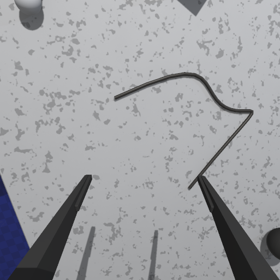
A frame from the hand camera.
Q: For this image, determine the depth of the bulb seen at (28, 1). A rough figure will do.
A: about 195 mm
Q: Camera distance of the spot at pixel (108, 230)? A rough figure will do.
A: about 258 mm
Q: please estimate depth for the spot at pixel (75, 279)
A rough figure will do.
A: about 260 mm
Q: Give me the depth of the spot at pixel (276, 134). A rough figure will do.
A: about 275 mm
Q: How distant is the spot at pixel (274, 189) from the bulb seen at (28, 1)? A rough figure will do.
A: about 370 mm
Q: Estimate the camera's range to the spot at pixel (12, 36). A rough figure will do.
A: about 217 mm
